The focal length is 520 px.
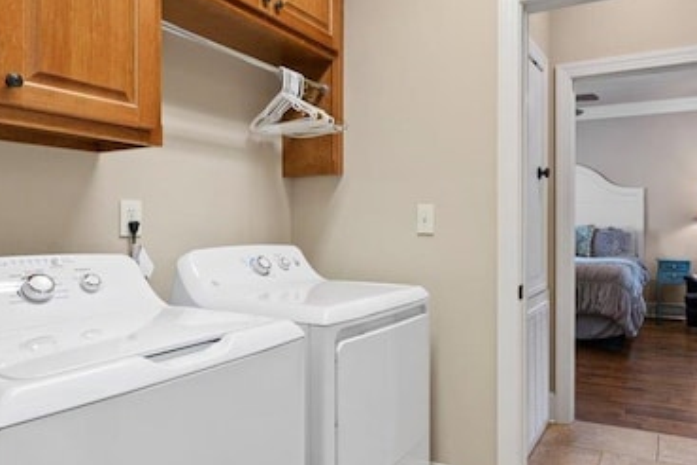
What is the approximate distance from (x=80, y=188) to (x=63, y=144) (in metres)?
0.15

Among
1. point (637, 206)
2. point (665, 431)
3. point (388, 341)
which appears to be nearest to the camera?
point (388, 341)

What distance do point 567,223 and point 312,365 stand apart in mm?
2127

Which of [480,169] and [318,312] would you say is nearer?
[318,312]

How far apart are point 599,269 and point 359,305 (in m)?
3.67

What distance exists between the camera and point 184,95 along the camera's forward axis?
208cm

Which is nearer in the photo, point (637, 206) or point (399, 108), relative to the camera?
point (399, 108)

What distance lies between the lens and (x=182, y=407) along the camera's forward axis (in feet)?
3.56

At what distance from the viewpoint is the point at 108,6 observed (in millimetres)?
1452

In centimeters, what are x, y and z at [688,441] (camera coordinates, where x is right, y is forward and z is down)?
(185, 266, 113)

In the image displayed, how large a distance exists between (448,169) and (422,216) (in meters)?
0.23

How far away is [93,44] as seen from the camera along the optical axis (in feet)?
4.68

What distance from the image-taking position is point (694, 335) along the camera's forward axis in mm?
4954

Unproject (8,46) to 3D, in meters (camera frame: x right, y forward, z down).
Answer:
(-0.75, 1.27, -0.42)

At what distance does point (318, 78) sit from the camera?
2.36m

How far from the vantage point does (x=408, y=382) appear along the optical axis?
1860mm

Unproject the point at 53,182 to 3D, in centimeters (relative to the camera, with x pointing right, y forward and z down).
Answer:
(-88, 171, -16)

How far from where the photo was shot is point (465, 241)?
2.10m

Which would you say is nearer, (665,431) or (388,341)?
(388,341)

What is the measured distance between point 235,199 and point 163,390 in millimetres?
1327

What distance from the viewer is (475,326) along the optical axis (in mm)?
2084

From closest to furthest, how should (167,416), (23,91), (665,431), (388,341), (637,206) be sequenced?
1. (167,416)
2. (23,91)
3. (388,341)
4. (665,431)
5. (637,206)

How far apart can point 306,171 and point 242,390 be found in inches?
55.0
